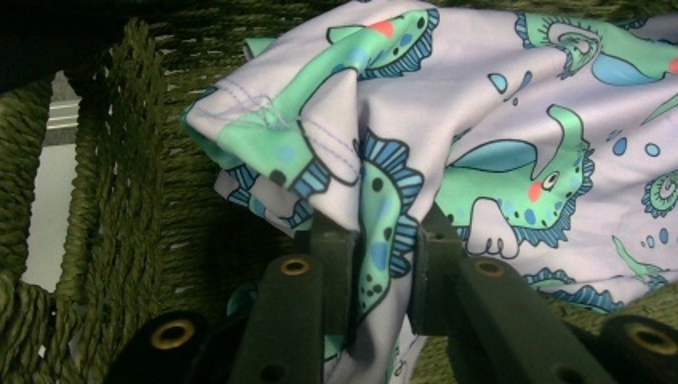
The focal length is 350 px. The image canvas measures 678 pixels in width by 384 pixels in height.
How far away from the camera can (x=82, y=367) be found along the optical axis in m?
0.102

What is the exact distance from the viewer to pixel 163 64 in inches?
8.85

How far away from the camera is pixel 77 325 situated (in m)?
0.104

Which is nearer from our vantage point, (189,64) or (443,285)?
(443,285)

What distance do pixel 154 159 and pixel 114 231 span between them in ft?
0.200

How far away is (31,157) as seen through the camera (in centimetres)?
9.4

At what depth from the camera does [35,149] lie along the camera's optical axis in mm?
97

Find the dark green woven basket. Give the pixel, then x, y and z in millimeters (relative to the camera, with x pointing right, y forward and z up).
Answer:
[136,200], at (-92, 157, -4)

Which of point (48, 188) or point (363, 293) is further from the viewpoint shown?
point (48, 188)

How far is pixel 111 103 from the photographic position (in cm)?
15.1

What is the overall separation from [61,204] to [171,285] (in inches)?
3.12

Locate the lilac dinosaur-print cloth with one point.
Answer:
(496, 136)

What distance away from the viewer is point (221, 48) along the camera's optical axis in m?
0.232

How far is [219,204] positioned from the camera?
7.68 inches

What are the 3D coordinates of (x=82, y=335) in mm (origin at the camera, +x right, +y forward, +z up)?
(-78, 106, -44)

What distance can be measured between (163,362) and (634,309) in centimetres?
24.6

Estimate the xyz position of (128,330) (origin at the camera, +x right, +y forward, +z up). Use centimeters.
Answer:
(-8.1, 13.3, -5.4)

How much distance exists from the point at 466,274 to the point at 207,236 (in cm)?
15.4

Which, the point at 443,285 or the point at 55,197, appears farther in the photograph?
the point at 55,197
